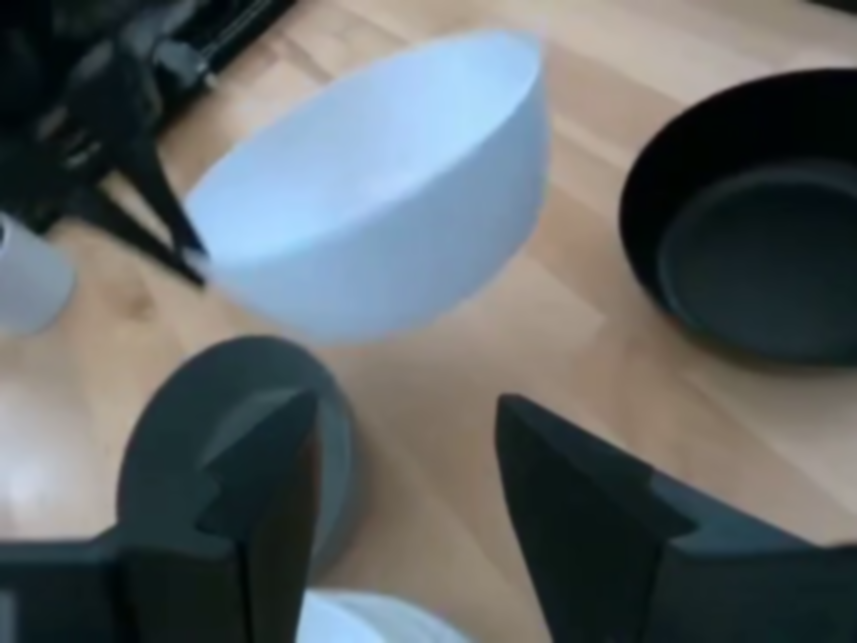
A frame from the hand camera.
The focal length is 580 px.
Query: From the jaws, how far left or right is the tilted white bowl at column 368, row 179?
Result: left by 11 mm
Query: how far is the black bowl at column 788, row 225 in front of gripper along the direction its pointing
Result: 217 mm
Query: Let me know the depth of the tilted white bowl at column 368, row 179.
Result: 288 mm
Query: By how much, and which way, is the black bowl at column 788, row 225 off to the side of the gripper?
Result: right by 220 mm
